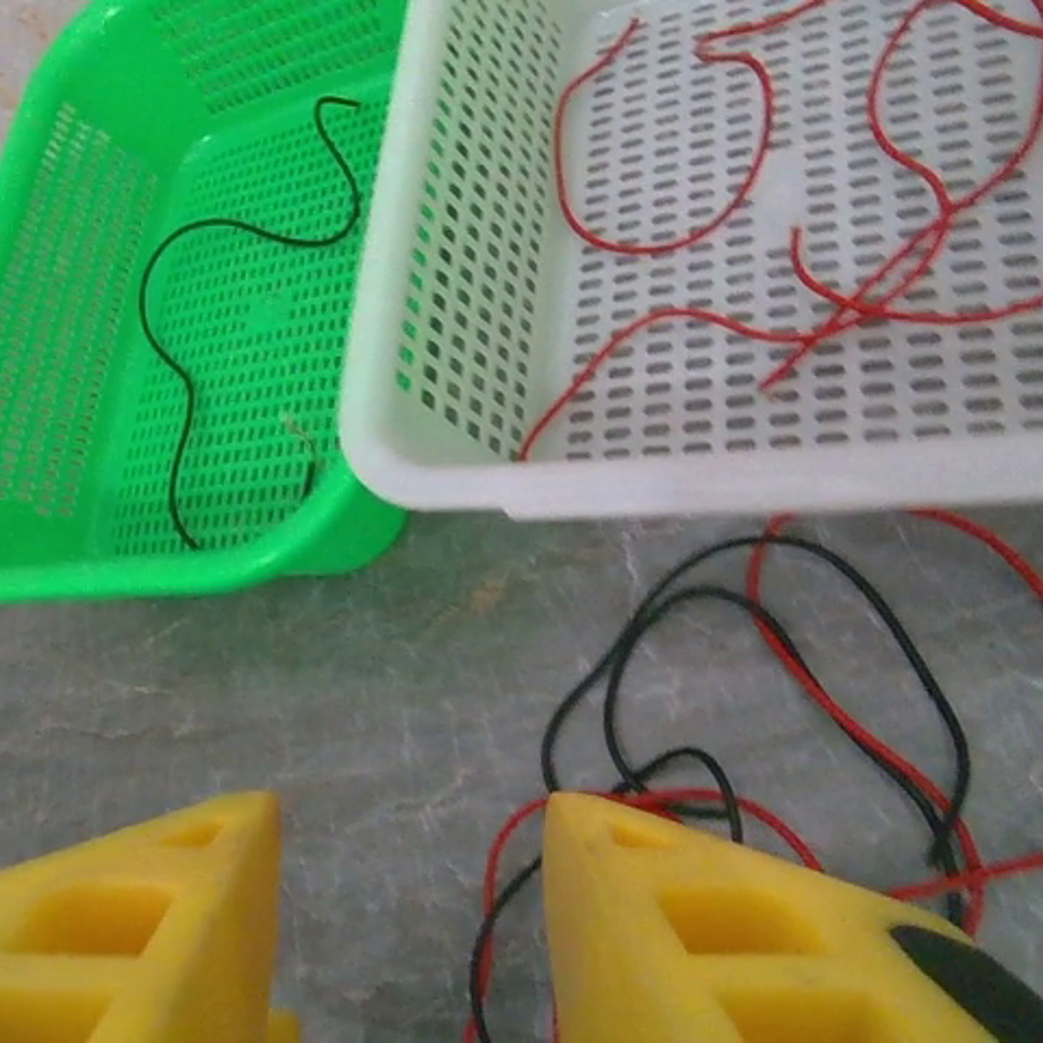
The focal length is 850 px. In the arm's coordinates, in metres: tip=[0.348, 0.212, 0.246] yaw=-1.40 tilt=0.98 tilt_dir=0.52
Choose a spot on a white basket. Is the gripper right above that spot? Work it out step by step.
White basket: at (483, 303)
Going straight down, the gripper lands at: (731, 884)
Error right in the image ≈ -0.054 m
Error up in the image ≈ 0.215 m
Image right, in the arm's axes = (cos(yaw), sin(yaw)) = (cos(-1.40), sin(-1.40)) = (0.170, -0.985)
Image up, in the arm's axes = (-sin(yaw), cos(yaw)) = (0.985, 0.170)
Move = error right · image right + error up · image up = -0.054 · (0.170, -0.985) + 0.215 · (0.985, 0.170) = (0.203, 0.090) m
New position = tip + move = (0.348, 0.212) + (0.203, 0.090) = (0.551, 0.302) m
Distance to move = √(0.203² + 0.090²) = 0.222 m
Lined up (within 0.02 m)? 0.222 ≥ 0.02, so no
